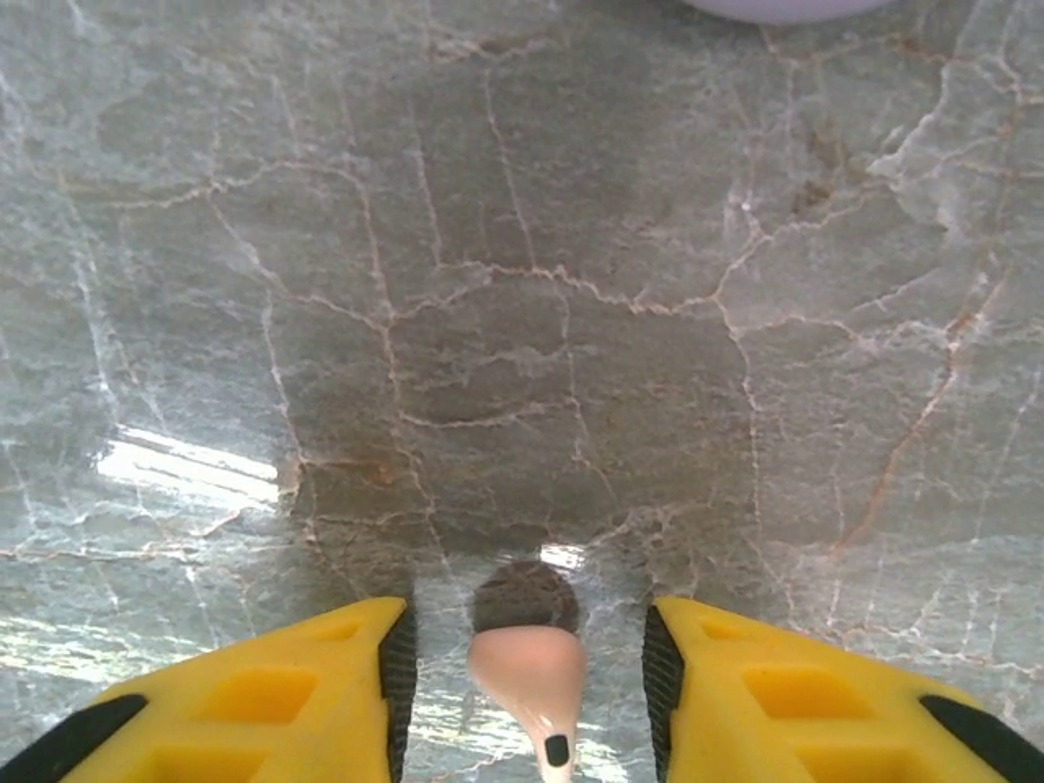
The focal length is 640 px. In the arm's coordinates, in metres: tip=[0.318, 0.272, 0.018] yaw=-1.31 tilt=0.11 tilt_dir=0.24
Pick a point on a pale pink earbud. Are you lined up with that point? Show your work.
Pale pink earbud: pixel (530, 667)
Spot straight below the gripper: (531, 626)
Gap right in the image ≈ -0.001 m
Gap up in the image ≈ -0.002 m
Image right, in the arm's axes = (cos(yaw), sin(yaw)) = (cos(-1.31), sin(-1.31)) = (0.258, -0.966)
Image up, in the arm's axes = (-sin(yaw), cos(yaw)) = (0.966, 0.258)
Move = gap right × image right + gap up × image up = -0.001 × (0.258, -0.966) + (-0.002) × (0.966, 0.258) = (-0.002, 0.000) m
Target = tip + move = (0.318, 0.272) + (-0.002, 0.000) = (0.316, 0.272) m
Length of the move = √((-0.002)² + 0.000²) = 0.002 m
Lined up (within 0.02 m)? 0.002 < 0.02, so yes
